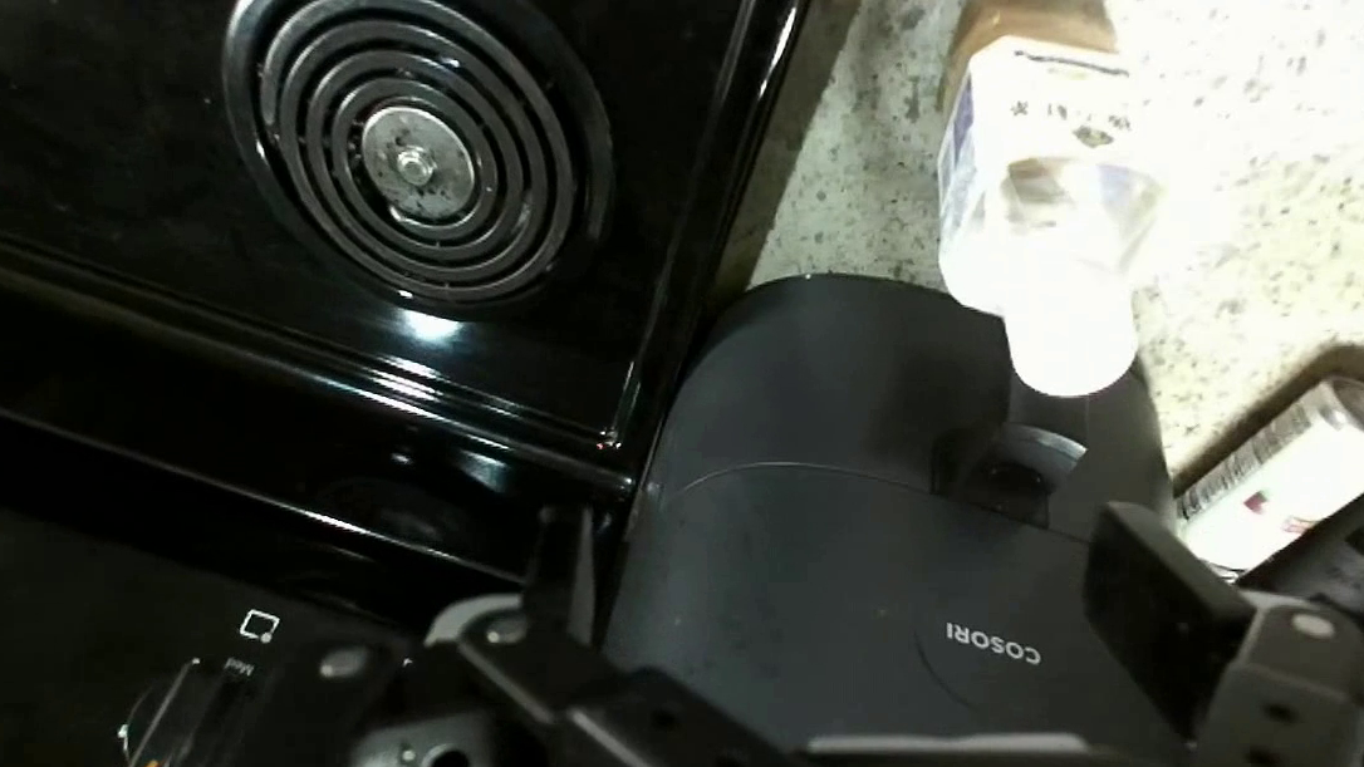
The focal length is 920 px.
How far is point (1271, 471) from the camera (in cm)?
47.2
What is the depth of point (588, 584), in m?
0.13
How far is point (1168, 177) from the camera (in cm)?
26.0
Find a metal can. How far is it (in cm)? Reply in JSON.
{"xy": [1339, 441], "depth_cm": 44.3}
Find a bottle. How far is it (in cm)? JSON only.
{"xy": [1049, 180], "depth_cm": 26.0}
